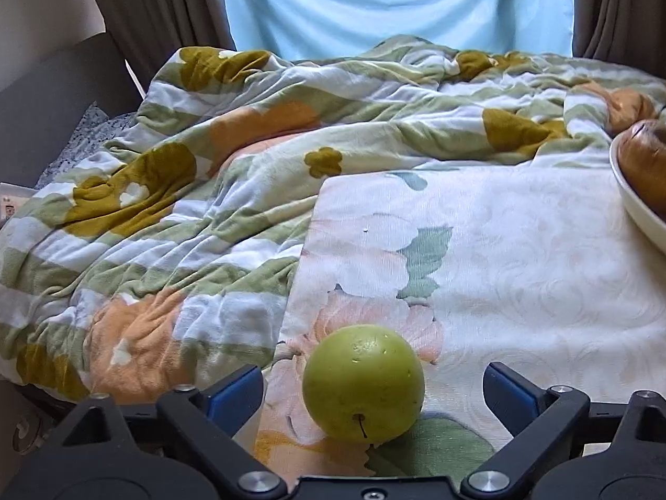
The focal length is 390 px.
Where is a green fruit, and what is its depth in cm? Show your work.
Pixel: (363, 374)
Opposite edges: (303, 377), (424, 389)
Span in pixels = sqrt((424 - 303)**2 + (389 - 377)**2) = 122 px
Physical span ~ 5.2 cm
Depth = focal length * physical span / span in pixels = 390 * 5.2 / 122 = 16.6 cm
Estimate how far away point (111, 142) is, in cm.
75.8
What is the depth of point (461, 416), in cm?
17.8
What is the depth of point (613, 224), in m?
0.25
